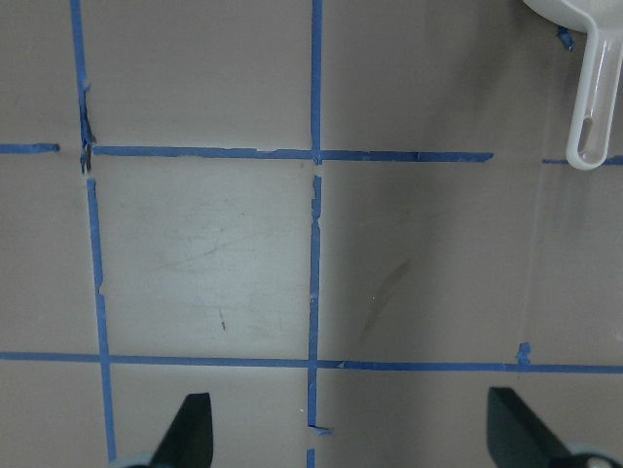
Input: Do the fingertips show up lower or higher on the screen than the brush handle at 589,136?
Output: The fingertips are lower in the image.
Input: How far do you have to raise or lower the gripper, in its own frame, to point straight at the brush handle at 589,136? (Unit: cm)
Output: The gripper should go 11.7 cm up.
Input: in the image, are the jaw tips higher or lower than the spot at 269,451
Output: The jaw tips are higher in the image.
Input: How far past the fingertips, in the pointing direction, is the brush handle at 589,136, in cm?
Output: Still 25.0 cm.
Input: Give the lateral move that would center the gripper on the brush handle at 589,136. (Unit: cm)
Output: Approximately 22.6 cm right.
